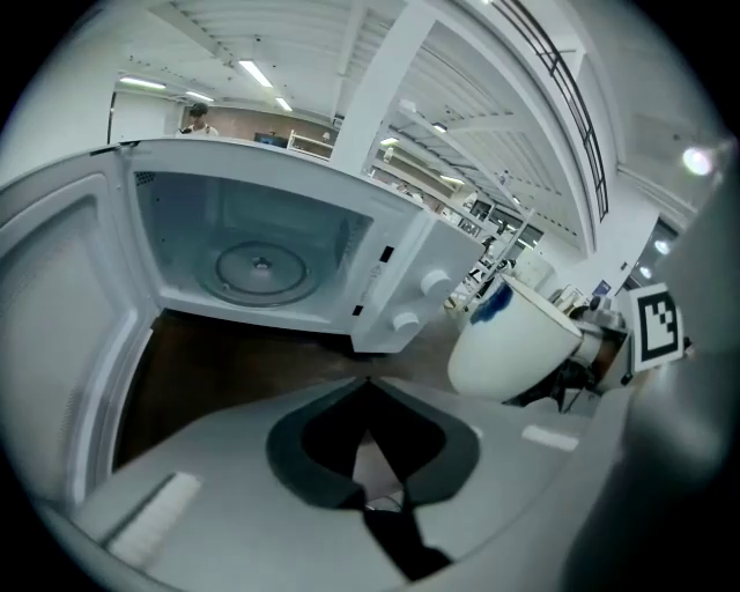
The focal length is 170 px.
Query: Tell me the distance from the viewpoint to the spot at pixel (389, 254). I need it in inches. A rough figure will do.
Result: 8 in
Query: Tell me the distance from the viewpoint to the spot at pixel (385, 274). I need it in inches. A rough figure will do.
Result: 9 in
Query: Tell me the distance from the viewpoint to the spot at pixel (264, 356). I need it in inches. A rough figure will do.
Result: 8 in
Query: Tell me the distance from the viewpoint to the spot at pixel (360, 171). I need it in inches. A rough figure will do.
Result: 38 in
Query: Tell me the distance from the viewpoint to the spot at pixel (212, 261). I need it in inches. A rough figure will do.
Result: 9 in
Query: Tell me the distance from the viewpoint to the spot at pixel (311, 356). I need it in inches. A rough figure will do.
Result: 10 in
